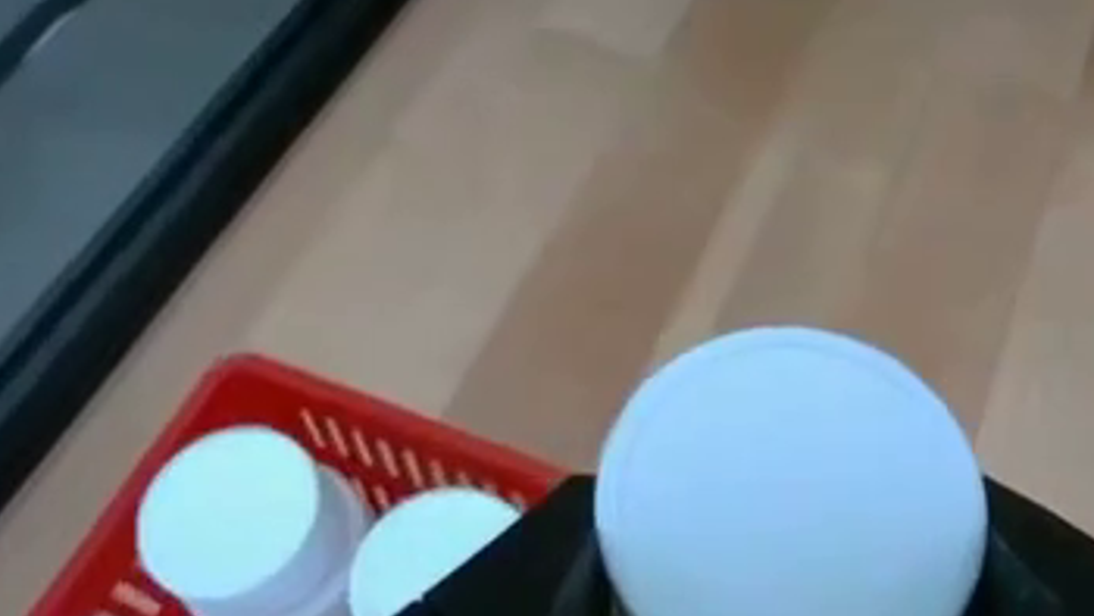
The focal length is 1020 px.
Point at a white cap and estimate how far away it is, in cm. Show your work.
Position in the image: (445, 523)
Edges: (351, 597), (483, 492)
Size in pixels = √((483 − 351)² + (597 − 492)²) = 169 px
Physical size ≈ 2.9 cm
Depth = focal length × physical size / size in pixels = 1020 × 2.9 / 169 = 17.5 cm
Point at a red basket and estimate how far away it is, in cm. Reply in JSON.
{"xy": [417, 454], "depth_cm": 22.0}
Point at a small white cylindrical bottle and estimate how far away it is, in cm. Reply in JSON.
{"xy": [251, 517], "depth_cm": 18.5}
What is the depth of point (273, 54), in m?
0.333
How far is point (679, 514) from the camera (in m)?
0.086
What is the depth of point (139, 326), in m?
0.296
